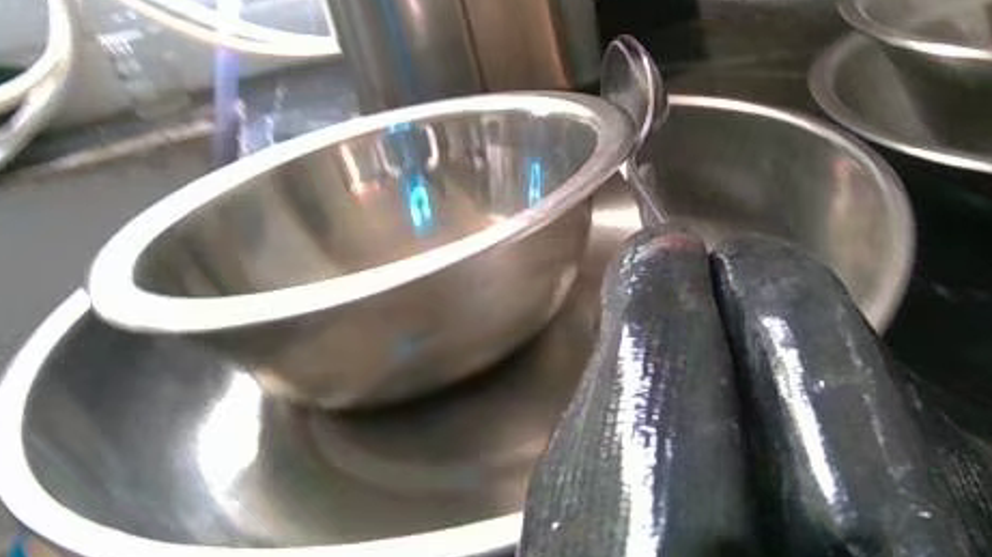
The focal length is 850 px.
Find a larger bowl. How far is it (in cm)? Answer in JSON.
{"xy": [147, 456], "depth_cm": 16.6}
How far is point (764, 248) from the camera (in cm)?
8.3
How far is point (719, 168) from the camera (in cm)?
22.5
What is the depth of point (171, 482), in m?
0.163
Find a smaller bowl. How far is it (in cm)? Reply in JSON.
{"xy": [429, 216], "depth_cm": 22.3}
